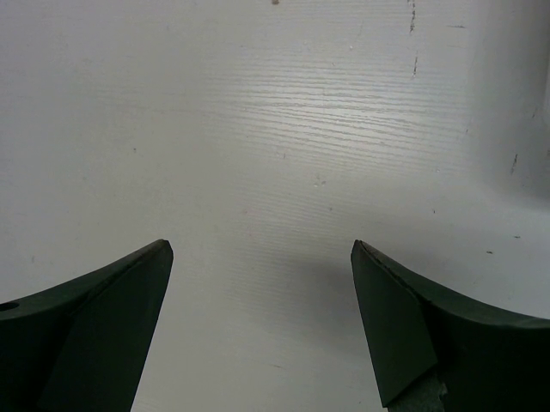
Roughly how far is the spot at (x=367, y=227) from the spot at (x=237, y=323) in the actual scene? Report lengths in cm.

15.2

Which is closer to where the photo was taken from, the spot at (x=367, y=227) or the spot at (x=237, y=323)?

spot at (x=367, y=227)

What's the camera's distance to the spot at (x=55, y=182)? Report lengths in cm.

35.9

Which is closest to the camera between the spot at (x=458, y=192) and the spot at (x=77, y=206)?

spot at (x=458, y=192)

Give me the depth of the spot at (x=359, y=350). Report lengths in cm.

29.3

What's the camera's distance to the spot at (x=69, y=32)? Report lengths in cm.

33.2

